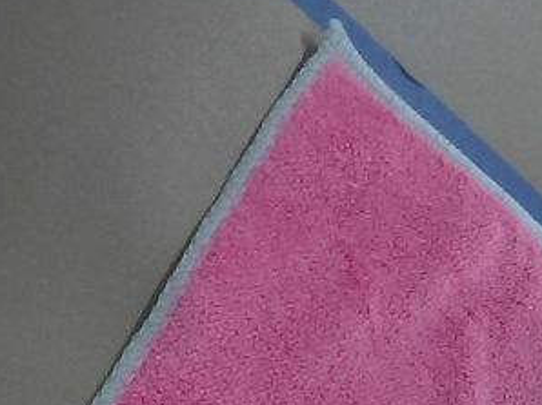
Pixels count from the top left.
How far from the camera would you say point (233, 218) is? 23.5 centimeters
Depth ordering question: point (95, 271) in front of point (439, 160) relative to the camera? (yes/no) yes
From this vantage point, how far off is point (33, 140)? 20.7 centimeters
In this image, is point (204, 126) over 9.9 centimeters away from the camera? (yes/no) yes
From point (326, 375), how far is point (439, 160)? 8.2 centimeters
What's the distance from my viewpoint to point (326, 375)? 24.6 centimeters
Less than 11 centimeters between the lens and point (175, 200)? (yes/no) no
